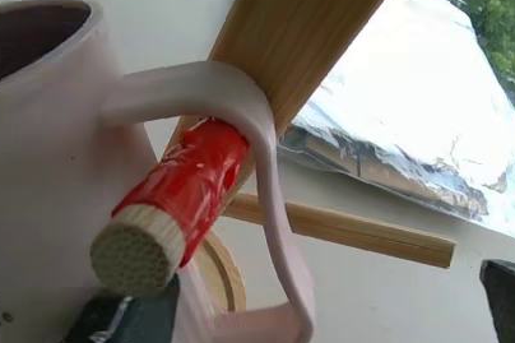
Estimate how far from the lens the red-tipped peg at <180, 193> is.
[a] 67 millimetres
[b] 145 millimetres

[a] 67 millimetres

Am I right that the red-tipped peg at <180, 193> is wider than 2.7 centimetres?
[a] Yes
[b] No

[b] No

